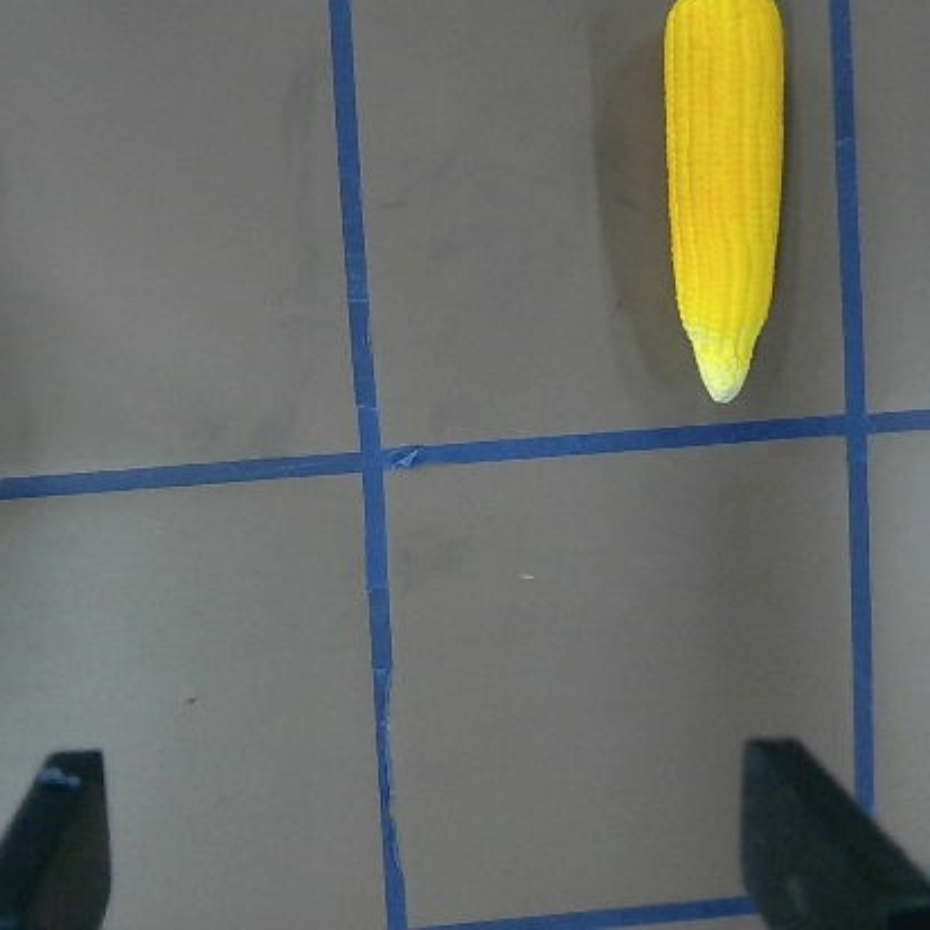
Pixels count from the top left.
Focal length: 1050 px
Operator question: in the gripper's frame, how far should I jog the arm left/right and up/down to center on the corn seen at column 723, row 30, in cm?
14.8 to the right and 18.2 up
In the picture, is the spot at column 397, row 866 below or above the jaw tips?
below
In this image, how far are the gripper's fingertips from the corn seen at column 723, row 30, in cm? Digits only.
38.5
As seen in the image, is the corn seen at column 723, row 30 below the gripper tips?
no
